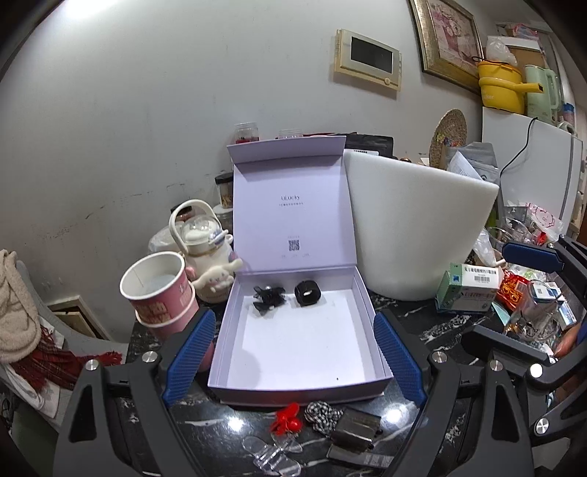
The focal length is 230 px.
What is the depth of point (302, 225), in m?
0.407
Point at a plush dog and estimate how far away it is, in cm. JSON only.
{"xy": [217, 281], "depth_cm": 36.3}
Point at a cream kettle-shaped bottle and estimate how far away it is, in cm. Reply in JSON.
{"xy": [200, 235], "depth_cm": 35.1}
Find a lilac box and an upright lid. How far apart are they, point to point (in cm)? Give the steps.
Lilac box: at (366, 305), depth ~ 33.3 cm
Upright lid: at (294, 206), depth ~ 41.3 cm
Gap in the image plane ~ 20.2 cm
Depth gap = 41.3 - 33.3 = 8.0 cm
Distance = sqrt(gap in the image plane**2 + depth gap**2) = sqrt(20.2**2 + 8.0**2) = 21.7 cm
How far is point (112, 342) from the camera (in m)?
0.600
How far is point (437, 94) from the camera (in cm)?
57.0
